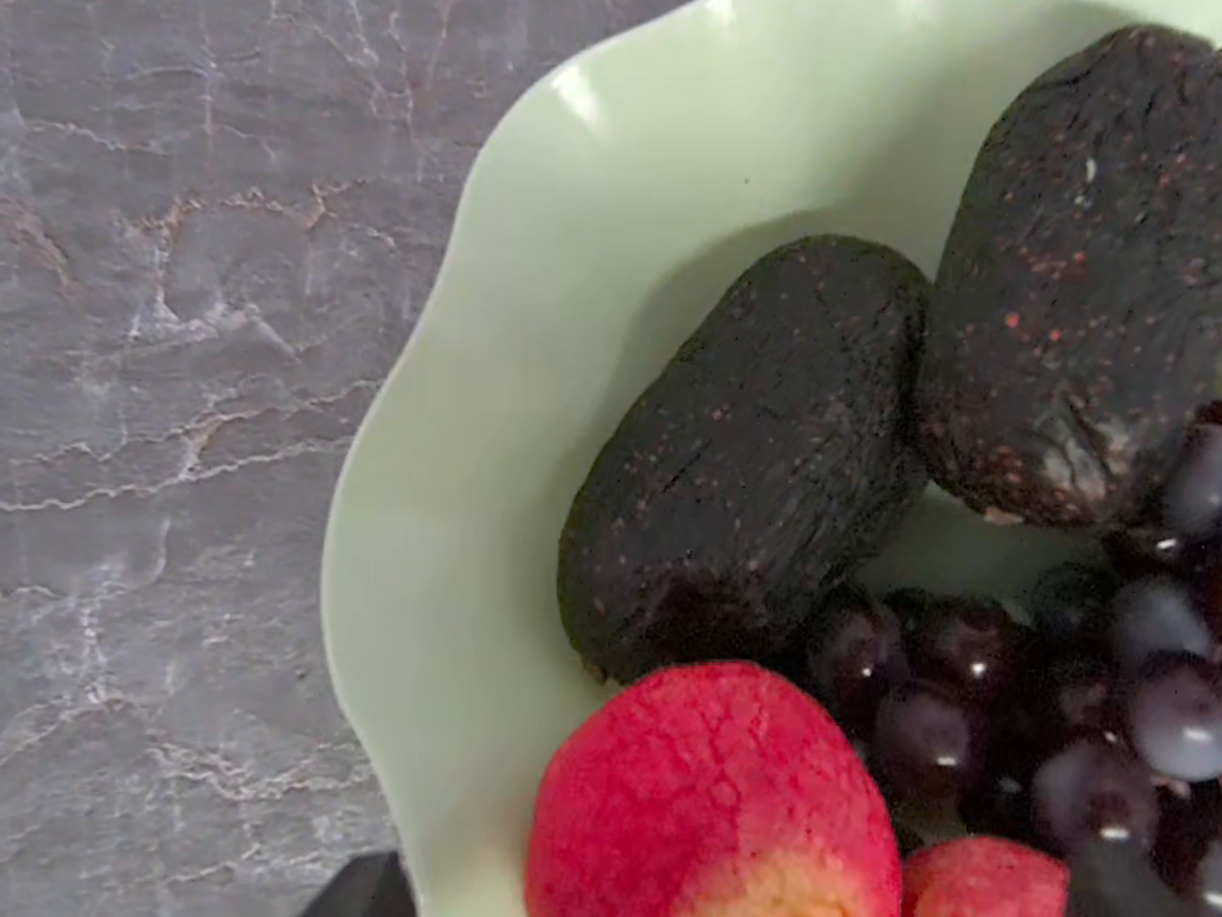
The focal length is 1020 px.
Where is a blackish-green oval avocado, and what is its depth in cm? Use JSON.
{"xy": [756, 475], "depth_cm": 17.0}
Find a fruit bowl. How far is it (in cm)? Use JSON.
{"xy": [807, 98], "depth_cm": 19.6}
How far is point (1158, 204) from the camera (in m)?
0.157
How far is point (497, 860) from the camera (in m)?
0.150
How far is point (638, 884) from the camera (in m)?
0.128
